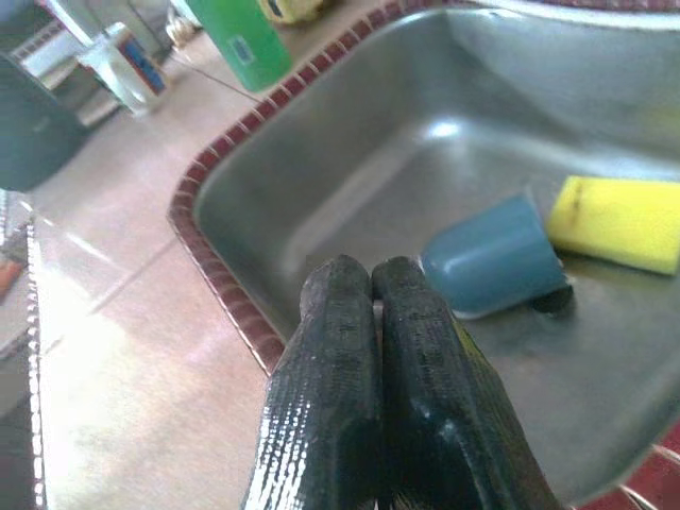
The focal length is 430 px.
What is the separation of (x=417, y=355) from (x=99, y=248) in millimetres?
415

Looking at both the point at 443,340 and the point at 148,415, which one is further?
the point at 148,415

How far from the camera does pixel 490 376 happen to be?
0.063 m

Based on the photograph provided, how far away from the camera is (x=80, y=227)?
1.478 ft

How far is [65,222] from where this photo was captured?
18.88 inches

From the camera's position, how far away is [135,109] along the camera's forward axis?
58.6 cm

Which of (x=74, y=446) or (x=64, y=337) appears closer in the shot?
(x=74, y=446)

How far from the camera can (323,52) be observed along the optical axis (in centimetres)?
44.4

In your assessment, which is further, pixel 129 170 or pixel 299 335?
pixel 129 170

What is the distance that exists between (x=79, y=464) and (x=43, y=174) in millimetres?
505

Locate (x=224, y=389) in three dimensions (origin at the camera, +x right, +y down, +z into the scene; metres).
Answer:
(-0.063, 0.078, 0.235)

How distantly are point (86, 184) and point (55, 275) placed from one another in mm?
157

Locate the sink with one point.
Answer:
(351,181)

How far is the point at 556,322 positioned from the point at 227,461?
269 millimetres

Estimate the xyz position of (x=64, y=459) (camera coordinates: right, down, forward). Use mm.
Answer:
(-166, 128, 257)

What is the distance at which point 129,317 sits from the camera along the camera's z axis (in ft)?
1.035

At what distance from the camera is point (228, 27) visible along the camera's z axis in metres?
0.410

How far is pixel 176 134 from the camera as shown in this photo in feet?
1.596
